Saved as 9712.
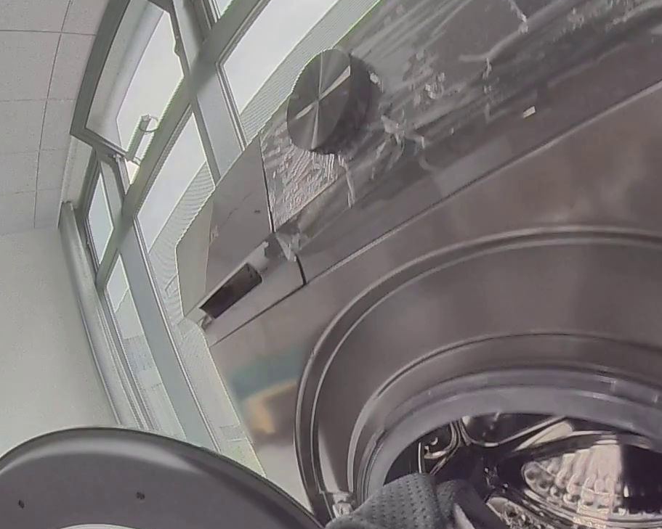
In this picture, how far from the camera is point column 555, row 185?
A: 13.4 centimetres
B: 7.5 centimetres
A
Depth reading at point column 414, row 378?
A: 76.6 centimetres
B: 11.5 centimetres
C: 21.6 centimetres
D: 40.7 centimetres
C
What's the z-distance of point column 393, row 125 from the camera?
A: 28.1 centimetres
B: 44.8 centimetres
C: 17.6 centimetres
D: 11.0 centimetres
C
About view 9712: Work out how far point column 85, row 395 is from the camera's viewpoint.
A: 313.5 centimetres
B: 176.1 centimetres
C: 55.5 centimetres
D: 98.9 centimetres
A
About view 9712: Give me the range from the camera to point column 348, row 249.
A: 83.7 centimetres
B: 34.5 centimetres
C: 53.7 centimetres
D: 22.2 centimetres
D
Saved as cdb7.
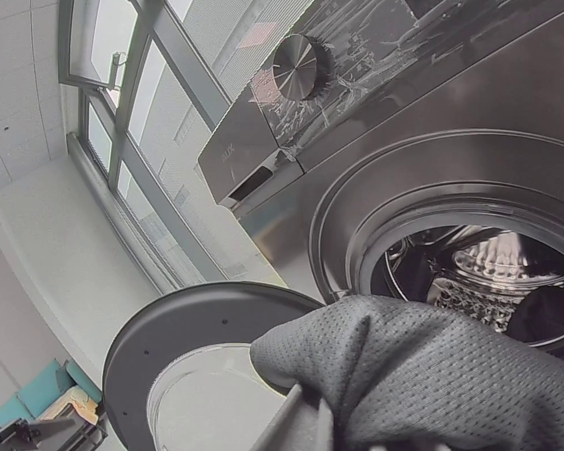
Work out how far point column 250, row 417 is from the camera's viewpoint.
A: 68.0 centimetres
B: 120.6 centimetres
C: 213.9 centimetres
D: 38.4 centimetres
D
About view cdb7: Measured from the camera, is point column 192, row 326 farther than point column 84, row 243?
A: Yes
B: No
B
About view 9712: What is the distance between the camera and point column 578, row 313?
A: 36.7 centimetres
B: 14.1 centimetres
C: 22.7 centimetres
B
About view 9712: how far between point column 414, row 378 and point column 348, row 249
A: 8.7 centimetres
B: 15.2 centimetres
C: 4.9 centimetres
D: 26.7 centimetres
A
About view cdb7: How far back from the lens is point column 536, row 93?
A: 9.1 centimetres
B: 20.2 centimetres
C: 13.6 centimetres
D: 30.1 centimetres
C
